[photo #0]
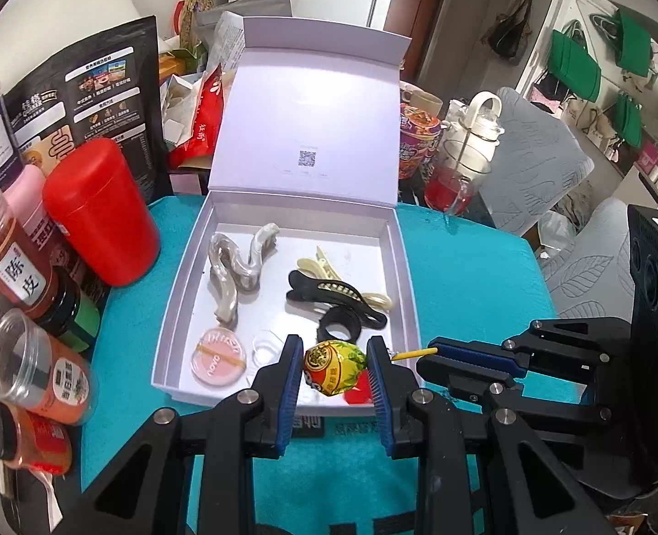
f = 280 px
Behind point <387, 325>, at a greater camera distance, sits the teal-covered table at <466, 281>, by 5.4 cm.
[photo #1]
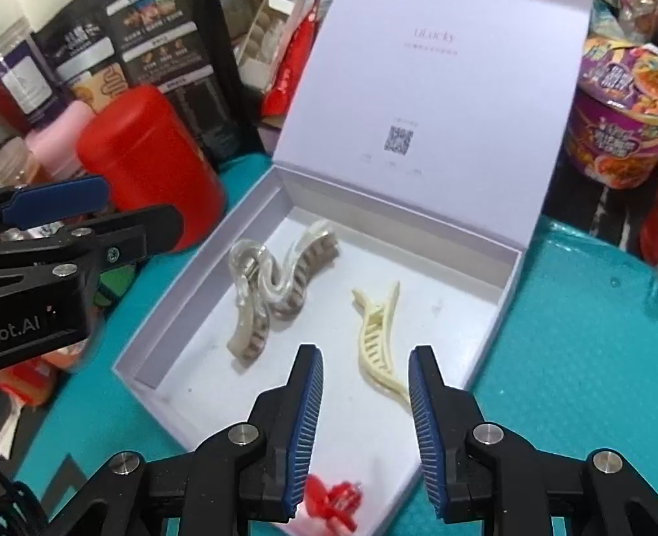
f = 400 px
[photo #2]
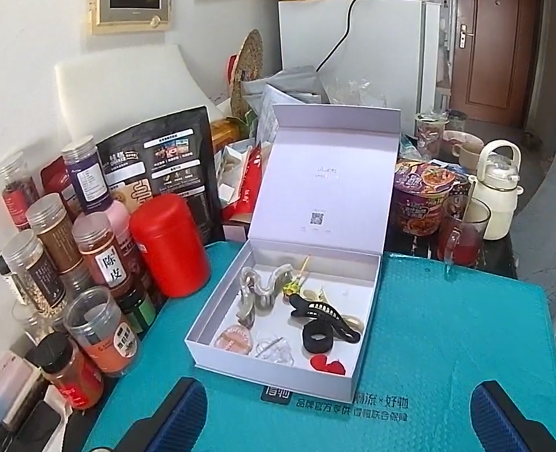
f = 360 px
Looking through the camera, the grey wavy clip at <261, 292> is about 53.1 cm away.
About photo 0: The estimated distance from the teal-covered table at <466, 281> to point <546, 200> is 42.4 cm.
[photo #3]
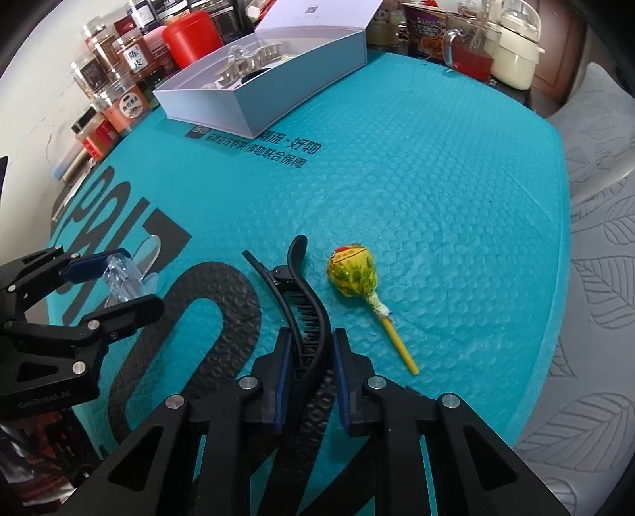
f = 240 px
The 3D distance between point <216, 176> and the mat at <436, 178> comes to 18.3 cm.
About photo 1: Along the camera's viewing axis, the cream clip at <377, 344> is 28.4 cm out.
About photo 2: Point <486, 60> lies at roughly 313.4 cm from the camera.
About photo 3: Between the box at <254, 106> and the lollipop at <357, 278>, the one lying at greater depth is the box.
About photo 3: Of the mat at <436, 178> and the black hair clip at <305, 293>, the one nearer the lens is the black hair clip.
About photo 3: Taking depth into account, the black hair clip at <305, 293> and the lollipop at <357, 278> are 2.7 cm apart.
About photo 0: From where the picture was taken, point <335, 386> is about 10.7 cm away.
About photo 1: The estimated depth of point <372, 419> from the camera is 26.3 cm.
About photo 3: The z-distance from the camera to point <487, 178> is 15.0 cm.
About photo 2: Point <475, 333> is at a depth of 44.8 cm.
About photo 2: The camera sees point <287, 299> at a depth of 56.0 cm.
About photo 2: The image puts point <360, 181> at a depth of 58.5 cm.
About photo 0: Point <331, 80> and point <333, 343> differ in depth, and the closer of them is point <333, 343>.
